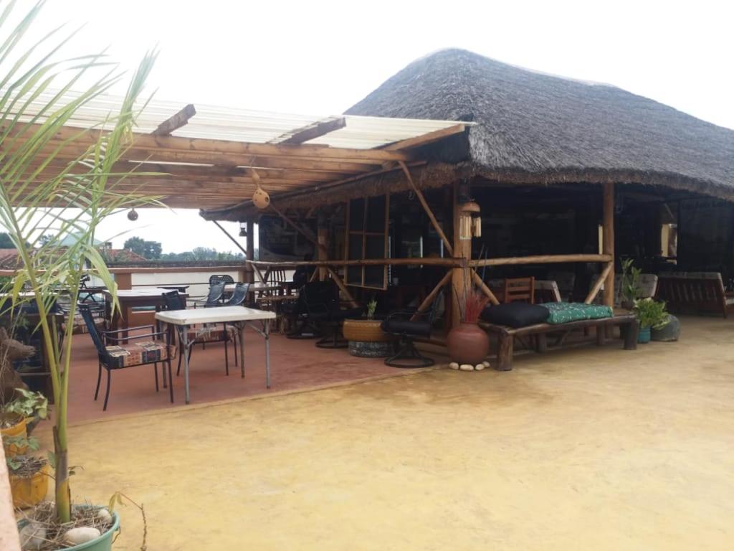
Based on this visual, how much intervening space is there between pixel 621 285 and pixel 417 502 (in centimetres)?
662

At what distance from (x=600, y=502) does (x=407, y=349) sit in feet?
11.7

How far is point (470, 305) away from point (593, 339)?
2.46 m

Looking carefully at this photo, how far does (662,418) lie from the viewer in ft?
13.6

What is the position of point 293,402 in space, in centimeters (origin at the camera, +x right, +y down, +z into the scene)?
(-60, 103, 468)

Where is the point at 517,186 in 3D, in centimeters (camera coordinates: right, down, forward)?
(241, -143, 921)

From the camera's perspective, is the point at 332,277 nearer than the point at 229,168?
No

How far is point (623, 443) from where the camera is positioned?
12.0 feet

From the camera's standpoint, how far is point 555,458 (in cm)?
339

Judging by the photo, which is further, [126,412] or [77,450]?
[126,412]

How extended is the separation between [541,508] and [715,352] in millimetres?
5061

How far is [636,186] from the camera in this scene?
32.6 feet

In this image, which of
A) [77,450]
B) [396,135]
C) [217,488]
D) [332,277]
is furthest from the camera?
[332,277]

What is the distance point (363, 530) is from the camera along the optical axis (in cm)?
255

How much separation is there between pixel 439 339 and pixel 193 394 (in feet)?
9.81

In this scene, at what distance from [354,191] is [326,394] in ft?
10.4

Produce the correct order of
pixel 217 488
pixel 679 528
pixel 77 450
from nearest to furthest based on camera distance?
pixel 679 528 < pixel 217 488 < pixel 77 450

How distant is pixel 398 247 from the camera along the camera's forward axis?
10.1 m

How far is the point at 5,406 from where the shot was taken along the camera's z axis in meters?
3.27

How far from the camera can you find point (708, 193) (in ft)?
26.0

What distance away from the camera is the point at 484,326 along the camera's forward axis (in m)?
6.08

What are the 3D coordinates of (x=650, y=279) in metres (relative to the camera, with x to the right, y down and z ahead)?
(4.12, 0.06, 8.37)
